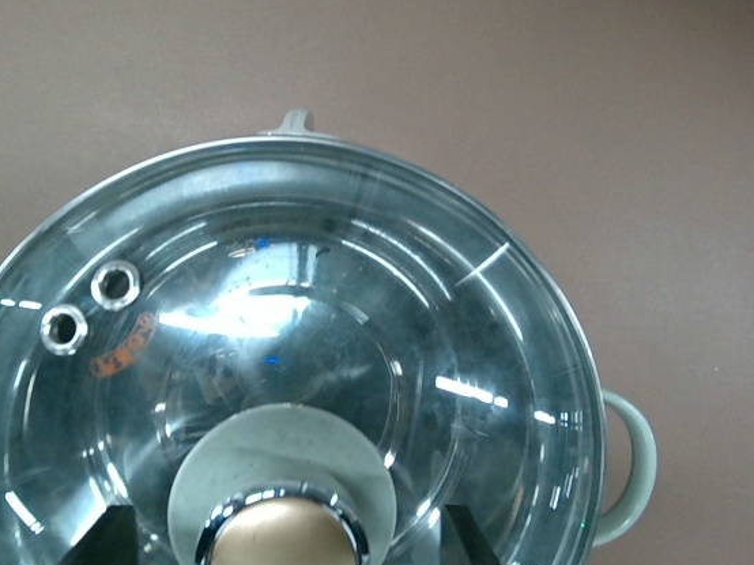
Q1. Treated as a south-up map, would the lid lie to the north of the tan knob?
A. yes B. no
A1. B

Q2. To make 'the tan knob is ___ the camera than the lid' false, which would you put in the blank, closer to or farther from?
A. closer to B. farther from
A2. B

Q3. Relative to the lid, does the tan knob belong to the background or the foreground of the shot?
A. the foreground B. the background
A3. A

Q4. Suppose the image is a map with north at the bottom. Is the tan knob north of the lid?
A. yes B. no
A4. A

